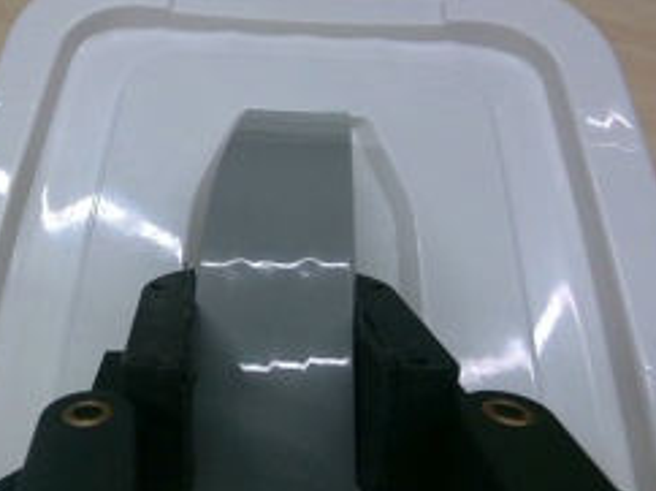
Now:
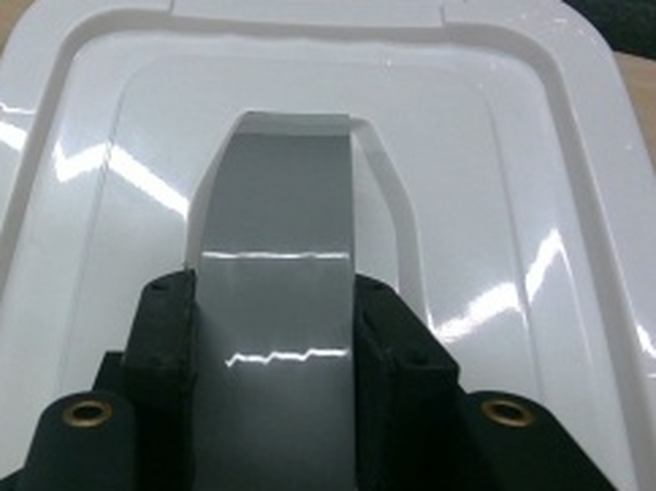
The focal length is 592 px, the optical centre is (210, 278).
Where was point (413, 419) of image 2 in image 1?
on the gripper
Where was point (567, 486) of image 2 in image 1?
on the gripper
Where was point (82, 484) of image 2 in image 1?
on the gripper
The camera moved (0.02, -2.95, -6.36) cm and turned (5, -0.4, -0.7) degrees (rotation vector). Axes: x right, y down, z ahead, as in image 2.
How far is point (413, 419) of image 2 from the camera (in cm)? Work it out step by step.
In image 1: it moves with the camera, so can't triangulate
Depth ≈ 7.4 cm
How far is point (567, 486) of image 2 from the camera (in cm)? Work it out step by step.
In image 1: it moves with the camera, so can't triangulate
Depth ≈ 5.7 cm
